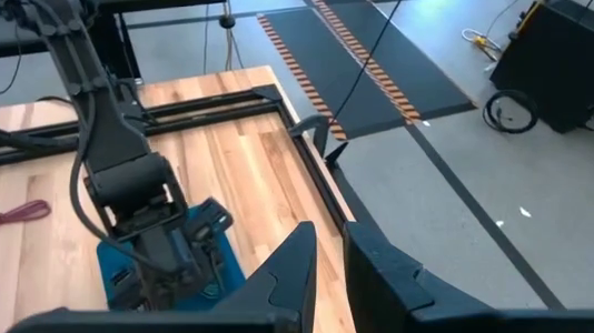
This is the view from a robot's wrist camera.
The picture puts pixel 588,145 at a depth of 2.27 m.
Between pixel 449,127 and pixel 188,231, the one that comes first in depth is pixel 188,231.
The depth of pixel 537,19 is 2.19 m.
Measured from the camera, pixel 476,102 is 2.46 m away.
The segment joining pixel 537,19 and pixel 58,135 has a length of 2.57 m.
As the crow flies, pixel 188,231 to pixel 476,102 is 2.47 m.
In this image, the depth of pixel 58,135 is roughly 0.76 m.
